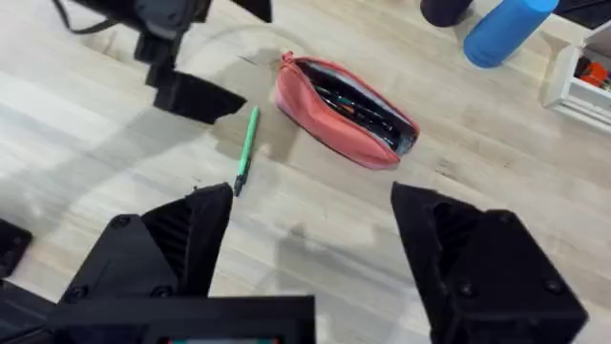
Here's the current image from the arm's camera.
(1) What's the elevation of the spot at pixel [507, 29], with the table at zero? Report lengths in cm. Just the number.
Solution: 9.1
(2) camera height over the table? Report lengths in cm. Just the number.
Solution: 54.2
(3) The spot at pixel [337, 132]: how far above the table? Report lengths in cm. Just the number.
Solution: 7.4
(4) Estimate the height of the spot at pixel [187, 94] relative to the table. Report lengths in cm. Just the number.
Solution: 20.9
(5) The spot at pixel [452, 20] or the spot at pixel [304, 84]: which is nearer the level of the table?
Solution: spot at pixel [452, 20]
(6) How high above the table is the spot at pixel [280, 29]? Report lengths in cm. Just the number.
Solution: 0.0
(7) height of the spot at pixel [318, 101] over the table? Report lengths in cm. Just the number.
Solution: 8.2
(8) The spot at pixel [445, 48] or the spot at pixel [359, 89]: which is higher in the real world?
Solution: spot at pixel [359, 89]
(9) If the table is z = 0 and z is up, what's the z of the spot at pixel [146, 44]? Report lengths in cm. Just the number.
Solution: 23.5
